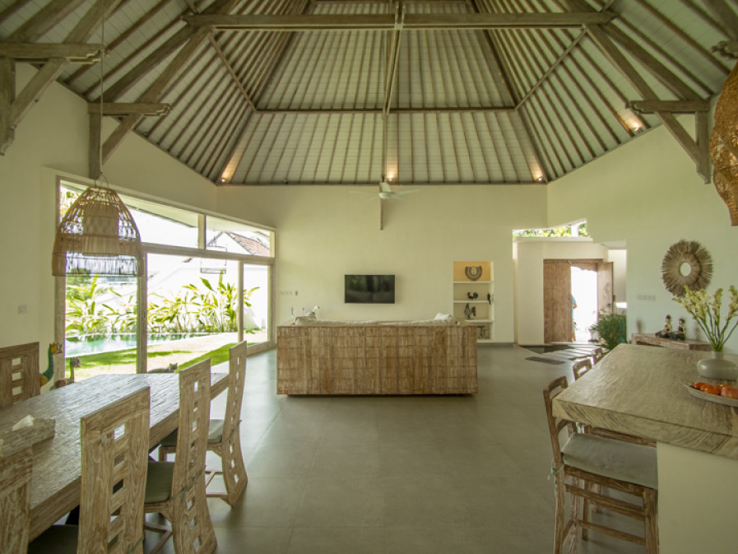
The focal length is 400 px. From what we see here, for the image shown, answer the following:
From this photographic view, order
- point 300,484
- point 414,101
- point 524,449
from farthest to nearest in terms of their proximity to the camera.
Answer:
point 414,101, point 524,449, point 300,484

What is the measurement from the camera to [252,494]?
2971mm

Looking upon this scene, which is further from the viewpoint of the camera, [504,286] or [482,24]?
[504,286]

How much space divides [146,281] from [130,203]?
114 cm

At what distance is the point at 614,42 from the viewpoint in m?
5.60

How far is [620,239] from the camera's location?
22.5 ft

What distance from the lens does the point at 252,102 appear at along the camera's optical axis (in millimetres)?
8071

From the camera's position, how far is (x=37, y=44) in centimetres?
367

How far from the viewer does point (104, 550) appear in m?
1.48

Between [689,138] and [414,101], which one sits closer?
[689,138]

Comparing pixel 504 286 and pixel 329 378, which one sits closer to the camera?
pixel 329 378

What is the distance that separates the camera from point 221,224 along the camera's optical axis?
798 centimetres

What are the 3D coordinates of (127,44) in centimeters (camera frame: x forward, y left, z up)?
(492, 297, 286)

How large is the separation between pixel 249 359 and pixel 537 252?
7.10 meters

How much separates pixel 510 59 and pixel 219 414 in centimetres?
758

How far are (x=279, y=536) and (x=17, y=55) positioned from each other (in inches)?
187

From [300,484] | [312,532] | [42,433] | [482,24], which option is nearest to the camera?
[42,433]

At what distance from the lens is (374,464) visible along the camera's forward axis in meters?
3.42

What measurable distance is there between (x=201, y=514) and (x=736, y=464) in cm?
261

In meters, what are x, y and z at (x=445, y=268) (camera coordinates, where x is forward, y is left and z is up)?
(9.39, -1.82, 0.20)

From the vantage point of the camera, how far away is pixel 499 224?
369 inches

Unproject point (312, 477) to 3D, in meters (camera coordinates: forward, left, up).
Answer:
(3.20, 0.46, -1.62)

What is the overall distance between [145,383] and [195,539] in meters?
1.33
